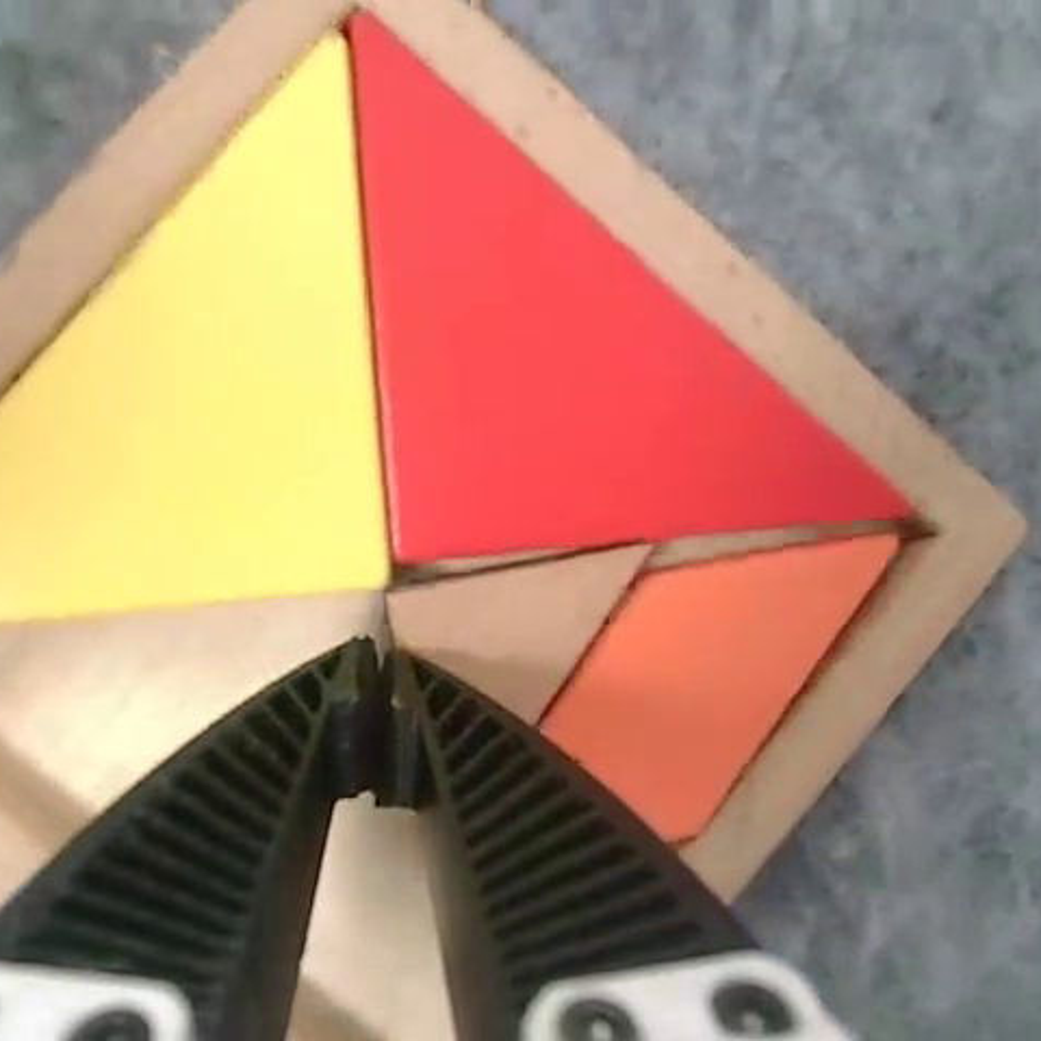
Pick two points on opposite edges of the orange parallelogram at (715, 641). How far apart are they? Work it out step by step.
Actual size ≈ 2.6 cm
Edges: (635, 585), (795, 698)
Size in the image = √((795 - 635)² + (698 - 585)²) = 196 px
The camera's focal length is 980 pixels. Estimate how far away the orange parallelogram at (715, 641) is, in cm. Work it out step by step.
Depth = focal length · actual size / size in the image = 980 · 2.6 / 196 = 13.0 cm
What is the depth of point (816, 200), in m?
0.14
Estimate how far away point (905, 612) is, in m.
0.13
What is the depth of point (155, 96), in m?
0.12
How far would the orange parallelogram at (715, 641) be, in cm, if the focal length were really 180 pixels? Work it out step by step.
Depth = focal length · actual size / size in the image = 180 · 2.6 / 196 = 2.4 cm
